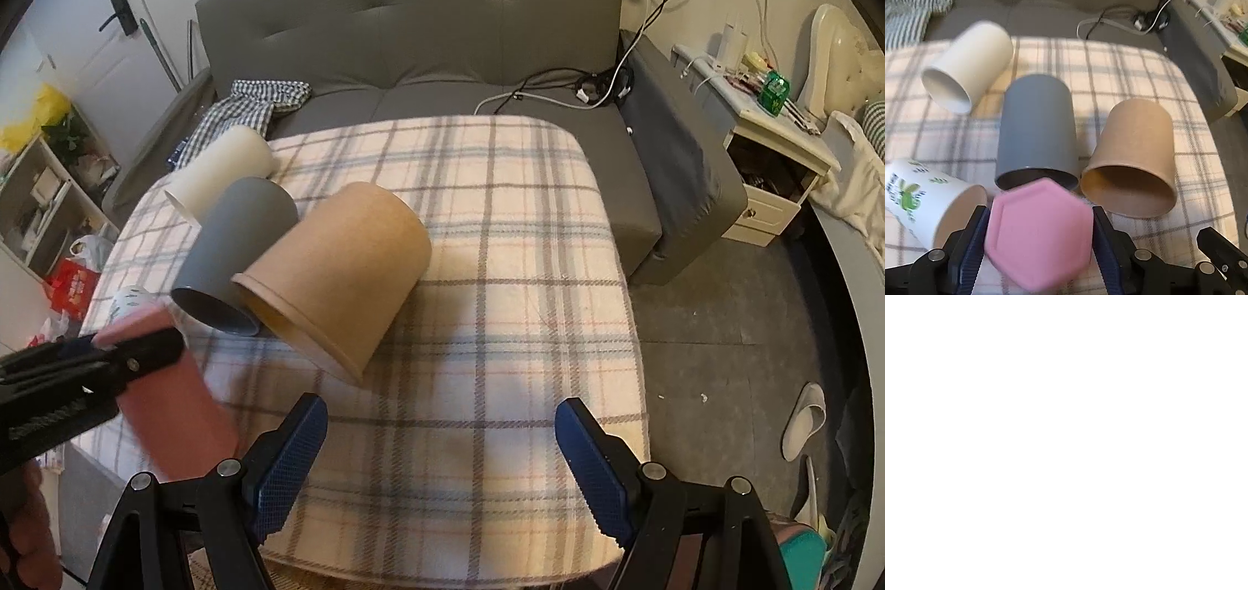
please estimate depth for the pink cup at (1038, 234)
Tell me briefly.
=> About 93 mm from the camera.
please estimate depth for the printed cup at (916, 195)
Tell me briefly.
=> About 135 mm from the camera.
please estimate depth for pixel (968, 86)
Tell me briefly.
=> About 203 mm from the camera.
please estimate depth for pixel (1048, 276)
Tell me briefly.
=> About 84 mm from the camera.
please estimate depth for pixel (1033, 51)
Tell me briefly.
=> About 317 mm from the camera.
